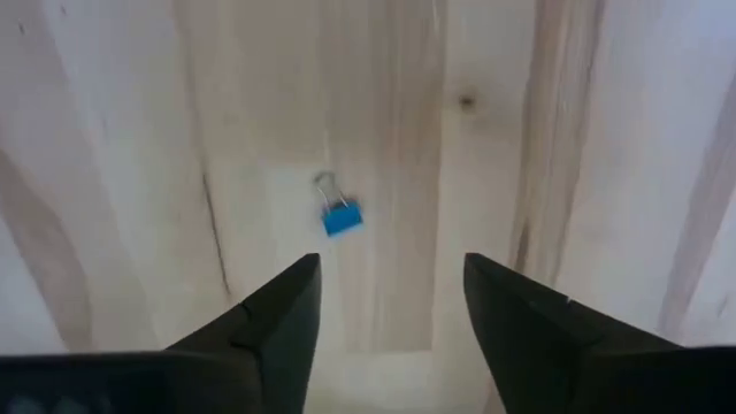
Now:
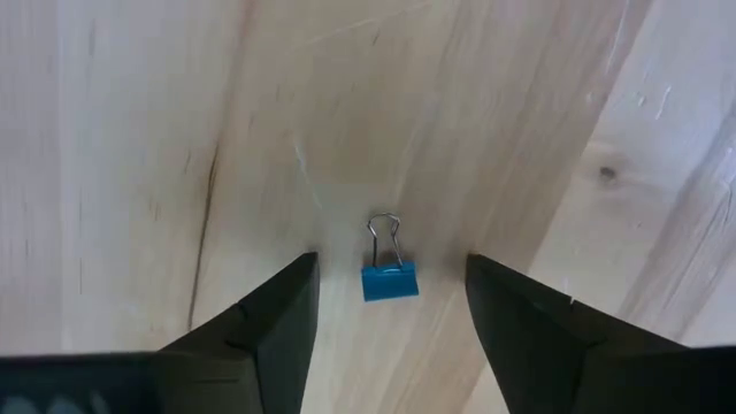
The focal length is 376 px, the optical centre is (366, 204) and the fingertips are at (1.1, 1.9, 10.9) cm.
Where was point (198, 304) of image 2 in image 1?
[227, 272]
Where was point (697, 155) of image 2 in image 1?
[525, 70]
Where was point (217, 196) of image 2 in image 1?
[215, 195]
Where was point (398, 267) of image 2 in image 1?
[343, 207]
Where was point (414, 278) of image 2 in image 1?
[355, 211]
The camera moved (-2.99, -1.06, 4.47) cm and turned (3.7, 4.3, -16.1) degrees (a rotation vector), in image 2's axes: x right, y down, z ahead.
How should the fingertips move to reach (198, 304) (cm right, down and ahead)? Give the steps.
Match in image 1: (227, 272)
Lens distortion: small
Corrected for the turn = (227, 272) rotated by (-3.7, -4.3, 16.1) degrees = (175, 252)
Parallax in y = 252 - 304 = -52 px
Pixels from centre = 252 - 204 = 48 px
Depth = (focal length * move down - pixels from centre * move ahead) / parallax = (376 * (-1.06) - 48 * 4.47) / (-52) = (-398.56 - 214.56) / (-52) = -613.12 / (-52) = 11.8 cm
Right of the camera = (x - centre x) * depth / focal length = (198 - 366) * 11.8 / 376 = -5.3 cm
Down from the camera = (y - centre y) * depth / focal length = (304 - 204) * 11.8 / 376 = 3.1 cm
From the fingertips = (right, down, depth) - fingertips = (-5.3, 3.1, 11.8) - (1.1, 1.9, 10.9) = (-6.4, 1.2, 0.9) cm
Between the fingers? no
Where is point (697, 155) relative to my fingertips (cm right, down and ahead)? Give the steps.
Match in image 1: (525, 70)
Lens distortion: small
Corrected for the turn = (525, 70) rotated by (-3.7, -4.3, 16.1) degrees = (517, 143)
Parallax in x = 517 - 697 = -180 px
Pixels from centre = 517 - 366 = 151 px
Depth = (focal length * move right - pixels from centre * move ahead) / parallax = (376 * (-2.99) - 151 * 4.47) / (-180) = (-1124.24 - 674.97) / (-180) = -1799.21 / (-180) = 10.0 cm
Right of the camera: about 9.0 cm
Down from the camera: about -1.3 cm
From the fingertips = (right, down, depth) - fingertips = (9.0, -1.3, 10.0) - (1.1, 1.9, 10.9) = (7.9, -3.2, -0.9) cm
Between the fingers? no
